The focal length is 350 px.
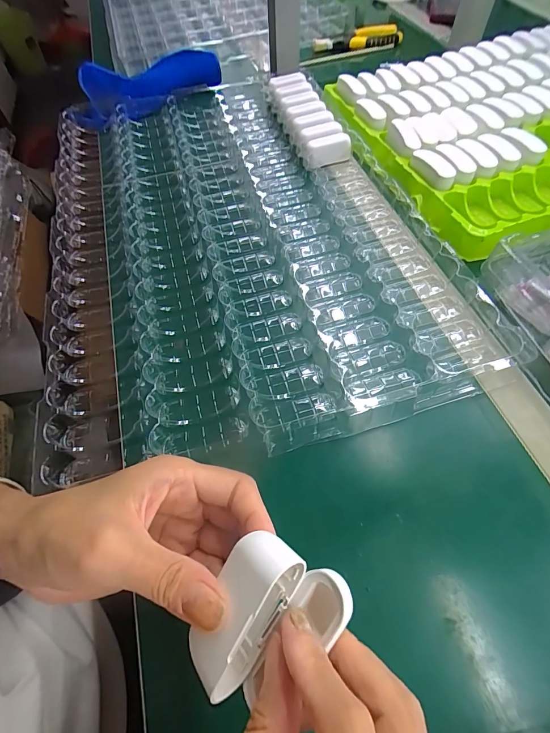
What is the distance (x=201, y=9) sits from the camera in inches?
28.82

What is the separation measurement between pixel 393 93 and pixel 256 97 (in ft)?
0.671

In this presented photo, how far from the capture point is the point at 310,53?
0.644 meters

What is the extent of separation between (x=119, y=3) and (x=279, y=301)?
100.1cm

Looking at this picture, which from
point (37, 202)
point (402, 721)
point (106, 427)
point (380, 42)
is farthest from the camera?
point (37, 202)

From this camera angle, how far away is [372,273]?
0.361 meters

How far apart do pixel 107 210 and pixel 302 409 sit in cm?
35.4

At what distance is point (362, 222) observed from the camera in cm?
40.7

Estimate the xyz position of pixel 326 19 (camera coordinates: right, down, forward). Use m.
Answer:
(0.097, -0.647, 0.655)

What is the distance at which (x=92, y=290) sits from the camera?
1.211 ft

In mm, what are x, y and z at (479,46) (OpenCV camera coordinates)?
(316, -493, 541)

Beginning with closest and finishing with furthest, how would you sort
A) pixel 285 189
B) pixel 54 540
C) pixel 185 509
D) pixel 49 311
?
pixel 54 540 → pixel 185 509 → pixel 49 311 → pixel 285 189

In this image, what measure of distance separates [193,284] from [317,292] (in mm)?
127

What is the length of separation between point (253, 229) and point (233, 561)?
1.184ft

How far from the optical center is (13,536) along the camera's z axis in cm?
16.5

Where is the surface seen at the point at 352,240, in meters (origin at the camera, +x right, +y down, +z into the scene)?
(0.086, -0.141, 0.393)

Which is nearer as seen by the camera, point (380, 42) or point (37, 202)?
point (380, 42)

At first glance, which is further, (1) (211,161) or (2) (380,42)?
(2) (380,42)

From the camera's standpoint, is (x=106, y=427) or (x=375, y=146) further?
(x=375, y=146)

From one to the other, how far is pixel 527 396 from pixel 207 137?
0.526m

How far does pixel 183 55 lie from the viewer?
1.909 ft

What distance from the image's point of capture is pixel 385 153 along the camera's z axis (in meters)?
0.452

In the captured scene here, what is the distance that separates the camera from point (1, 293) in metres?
0.755
